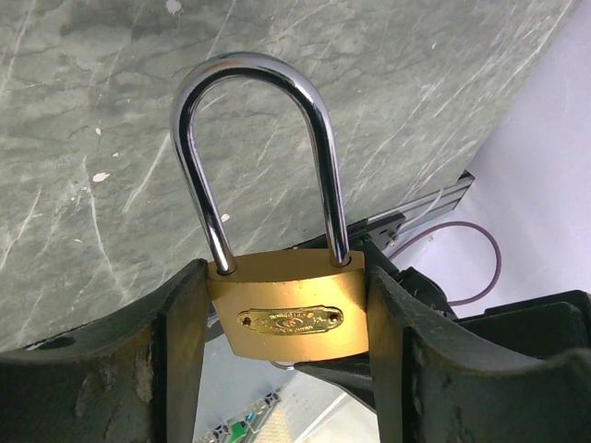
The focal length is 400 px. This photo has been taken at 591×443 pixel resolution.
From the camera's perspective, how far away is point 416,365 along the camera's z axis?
0.075m

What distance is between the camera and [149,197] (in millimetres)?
247

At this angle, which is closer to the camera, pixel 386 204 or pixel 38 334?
pixel 38 334

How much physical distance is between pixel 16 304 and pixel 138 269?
74mm

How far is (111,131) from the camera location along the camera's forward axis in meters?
0.202

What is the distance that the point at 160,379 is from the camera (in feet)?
0.284

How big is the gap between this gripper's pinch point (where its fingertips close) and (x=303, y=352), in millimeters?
31

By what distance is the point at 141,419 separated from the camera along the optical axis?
7.8cm

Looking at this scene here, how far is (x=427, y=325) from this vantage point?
0.088m

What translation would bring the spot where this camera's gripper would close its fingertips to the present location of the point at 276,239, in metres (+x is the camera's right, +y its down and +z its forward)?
(-0.017, -0.001, 0.233)

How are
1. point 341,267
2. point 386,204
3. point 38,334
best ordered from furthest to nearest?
point 386,204
point 38,334
point 341,267

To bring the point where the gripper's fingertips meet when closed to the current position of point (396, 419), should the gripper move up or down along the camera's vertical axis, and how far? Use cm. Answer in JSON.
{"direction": "down", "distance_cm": 2.8}

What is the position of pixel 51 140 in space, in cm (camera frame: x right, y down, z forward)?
(-11.2, -3.7, 18.6)

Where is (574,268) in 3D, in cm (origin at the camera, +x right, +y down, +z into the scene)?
(40.8, 6.8, 56.3)

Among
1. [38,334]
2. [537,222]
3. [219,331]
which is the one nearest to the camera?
[38,334]

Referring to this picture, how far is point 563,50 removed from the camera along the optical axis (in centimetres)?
49.5

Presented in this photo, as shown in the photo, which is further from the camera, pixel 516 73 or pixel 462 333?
pixel 516 73

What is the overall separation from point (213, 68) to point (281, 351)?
0.101 metres

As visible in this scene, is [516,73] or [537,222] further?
[537,222]

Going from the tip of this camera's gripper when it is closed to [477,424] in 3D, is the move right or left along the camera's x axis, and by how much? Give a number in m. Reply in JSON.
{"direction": "right", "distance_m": 0.026}

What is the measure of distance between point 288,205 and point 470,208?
0.437 metres

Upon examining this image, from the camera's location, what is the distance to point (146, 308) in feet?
0.319

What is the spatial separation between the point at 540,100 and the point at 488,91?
0.149 m

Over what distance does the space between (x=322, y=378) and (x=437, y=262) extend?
60.4cm

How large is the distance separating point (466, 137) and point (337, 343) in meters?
0.447

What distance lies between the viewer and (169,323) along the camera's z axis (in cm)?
9.2

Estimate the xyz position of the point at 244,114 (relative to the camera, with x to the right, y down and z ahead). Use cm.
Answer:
(-3.1, -6.6, 24.7)
